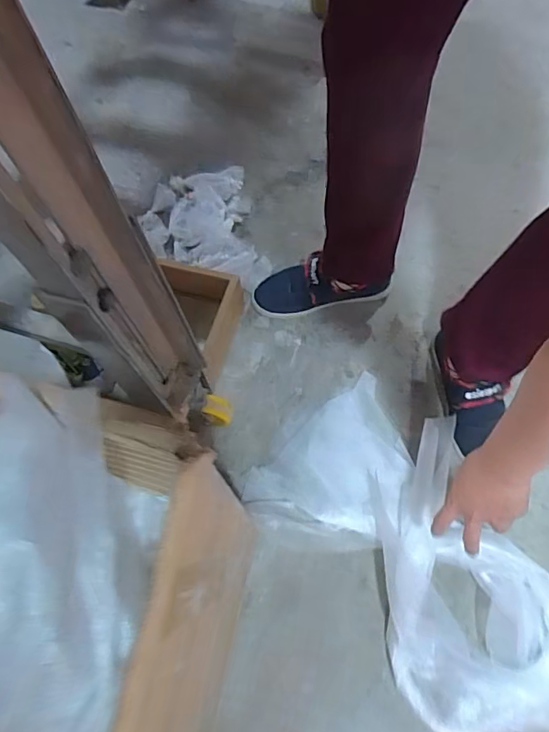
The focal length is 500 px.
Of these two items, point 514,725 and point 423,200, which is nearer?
point 514,725

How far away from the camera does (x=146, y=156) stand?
109.8 cm

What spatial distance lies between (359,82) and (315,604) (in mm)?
654

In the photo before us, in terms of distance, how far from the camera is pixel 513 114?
1034mm

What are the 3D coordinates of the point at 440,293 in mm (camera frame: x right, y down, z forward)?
(305, -129, 900)

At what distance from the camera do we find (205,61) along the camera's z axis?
124.2 cm

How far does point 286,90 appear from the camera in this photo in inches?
45.22

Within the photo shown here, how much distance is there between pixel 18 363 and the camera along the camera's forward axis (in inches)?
32.64

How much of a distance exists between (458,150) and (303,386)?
0.567m

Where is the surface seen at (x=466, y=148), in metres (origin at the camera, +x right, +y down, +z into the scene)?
(0.377, -0.417, 0.986)

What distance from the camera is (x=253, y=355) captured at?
869 mm

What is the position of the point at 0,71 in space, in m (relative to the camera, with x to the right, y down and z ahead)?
(-0.184, -0.198, 0.370)

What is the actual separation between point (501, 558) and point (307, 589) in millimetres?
276

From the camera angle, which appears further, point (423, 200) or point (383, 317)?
point (423, 200)

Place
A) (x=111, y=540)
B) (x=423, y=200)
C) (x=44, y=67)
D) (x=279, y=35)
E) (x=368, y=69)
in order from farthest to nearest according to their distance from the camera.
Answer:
(x=279, y=35)
(x=423, y=200)
(x=368, y=69)
(x=44, y=67)
(x=111, y=540)

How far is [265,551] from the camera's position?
71.0 centimetres

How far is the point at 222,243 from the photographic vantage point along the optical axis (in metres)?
0.941

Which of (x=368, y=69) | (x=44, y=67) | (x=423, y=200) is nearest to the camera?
(x=44, y=67)

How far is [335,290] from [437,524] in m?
0.423

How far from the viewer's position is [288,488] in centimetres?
73.3

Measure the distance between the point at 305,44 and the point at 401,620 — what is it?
1.235 metres

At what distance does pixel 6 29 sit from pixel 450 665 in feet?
2.505

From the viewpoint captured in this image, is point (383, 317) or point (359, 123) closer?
point (359, 123)
